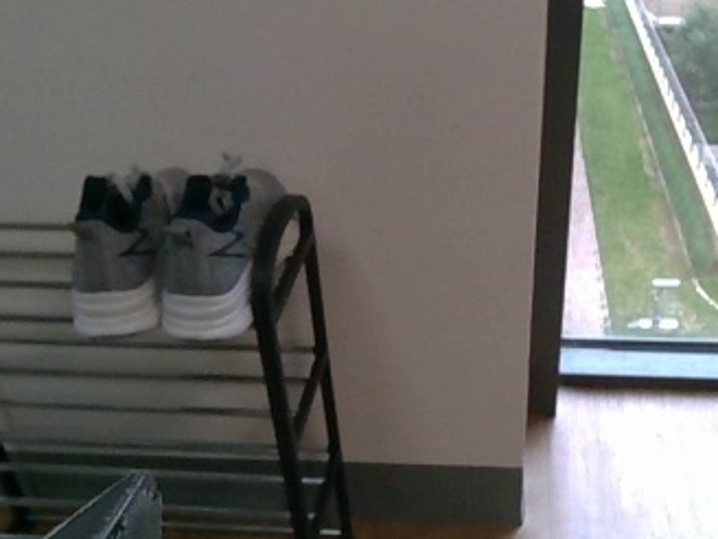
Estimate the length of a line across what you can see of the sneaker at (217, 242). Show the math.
Actual span ≈ 15.0 cm
Edges: (194, 338), (235, 174)
Span in pixels = √((235 - 194)² + (338 - 174)²) = 169 px
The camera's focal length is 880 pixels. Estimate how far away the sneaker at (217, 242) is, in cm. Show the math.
Depth = focal length · actual span / span in pixels = 880 · 15.0 / 169 = 78.1 cm
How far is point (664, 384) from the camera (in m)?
1.426
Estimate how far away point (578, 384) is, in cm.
142.7
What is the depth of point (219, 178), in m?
0.783
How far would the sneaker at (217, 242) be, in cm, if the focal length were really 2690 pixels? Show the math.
Depth = focal length · actual span / span in pixels = 2690 · 15.0 / 169 = 238.8 cm
